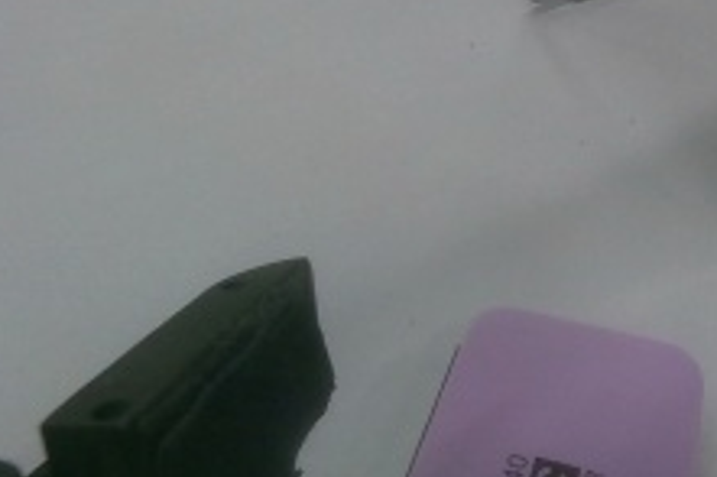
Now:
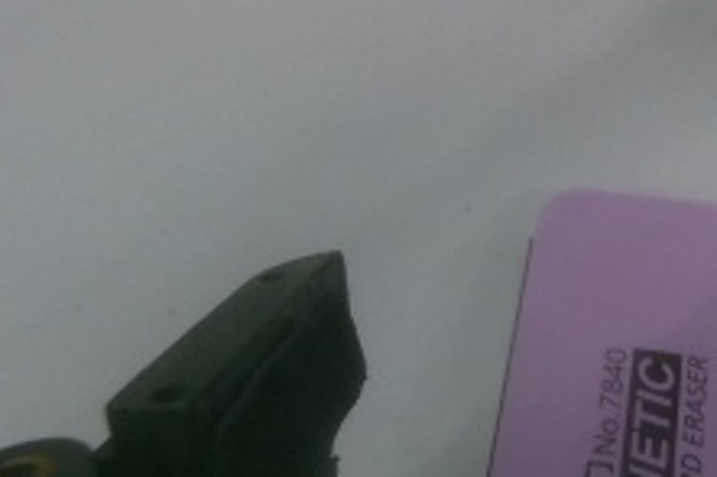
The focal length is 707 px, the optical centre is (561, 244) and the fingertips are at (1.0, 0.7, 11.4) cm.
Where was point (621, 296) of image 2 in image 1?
[531, 407]
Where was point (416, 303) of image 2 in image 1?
[347, 402]
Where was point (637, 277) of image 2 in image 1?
[550, 391]
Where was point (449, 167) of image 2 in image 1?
[402, 282]
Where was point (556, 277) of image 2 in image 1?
[473, 381]
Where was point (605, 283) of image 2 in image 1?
[518, 393]
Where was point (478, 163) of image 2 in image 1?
[429, 282]
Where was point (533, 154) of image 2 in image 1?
[481, 279]
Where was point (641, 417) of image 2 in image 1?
out of view
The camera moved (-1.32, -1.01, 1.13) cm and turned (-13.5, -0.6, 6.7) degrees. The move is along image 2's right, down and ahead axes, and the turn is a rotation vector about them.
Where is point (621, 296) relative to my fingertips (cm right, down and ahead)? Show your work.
Same point in image 1: (531, 407)
Lens distortion: small
Without the rotation = (531, 407) rotated by (13.5, 0.6, -6.7) degrees = (548, 240)
Disparity in x = 548 - 621 = -73 px
Pixels from centre = 548 - 561 = -13 px
Depth = (focal length × move right - pixels from centre × move ahead) / disparity = (707 × (-1.32) - (-13) × 1.13) / (-73) = (-933.24 - (-14.69)) / (-73) = -918.55 / (-73) = 12.6 cm
Right of the camera = (x - centre x) × depth / focal length = (621 - 561) × 12.6 / 707 = 1.1 cm
Down from the camera = (y - centre y) × depth / focal length = (296 - 244) × 12.6 / 707 = 0.9 cm
Offset = (right, down, depth) - fingertips = (1.1, 0.9, 12.6) - (1.0, 0.7, 11.4) = (0.1, 0.2, 1.2) cm
If I closed now, would that point be between the fingertips? maybe
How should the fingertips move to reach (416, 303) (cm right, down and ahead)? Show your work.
Same point in image 1: (347, 402)
Lens distortion: small
Without the rotation = (347, 402) rotated by (13.5, 0.6, -6.7) degrees = (371, 256)
Disparity in y = 256 - 303 = -47 px
Pixels from centre = 256 - 244 = 12 px
Depth = (focal length × move down - pixels from centre × move ahead) / disparity = (707 × (-1.01) - 12 × 1.13) / (-47) = (-714.07 - 13.56) / (-47) = -727.63 / (-47) = 15.5 cm
Right of the camera = (x - centre x) × depth / focal length = (416 - 561) × 15.5 / 707 = -3.2 cm
Down from the camera = (y - centre y) × depth / focal length = (303 - 244) × 15.5 / 707 = 1.3 cm
Offset = (right, down, depth) - fingertips = (-3.2, 1.3, 15.5) - (1.0, 0.7, 11.4) = (-4.2, 0.6, 4.1) cm
If I closed now, would that point be between the fingertips? no
